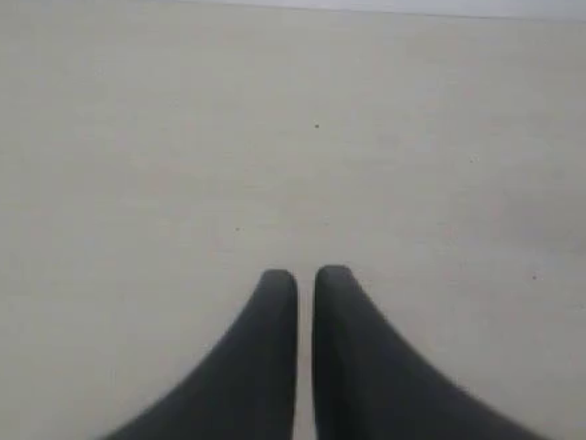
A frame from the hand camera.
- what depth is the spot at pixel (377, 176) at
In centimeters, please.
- About 44cm from the camera.
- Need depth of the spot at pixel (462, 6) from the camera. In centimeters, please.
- It's roughly 65cm from the lens.
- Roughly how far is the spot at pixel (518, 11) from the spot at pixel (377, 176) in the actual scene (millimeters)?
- 326mm
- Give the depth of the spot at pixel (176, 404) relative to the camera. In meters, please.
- Roughly 0.07m from the viewpoint.
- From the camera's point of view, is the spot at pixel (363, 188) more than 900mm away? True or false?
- false
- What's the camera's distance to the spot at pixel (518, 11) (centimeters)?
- Roughly 65cm.
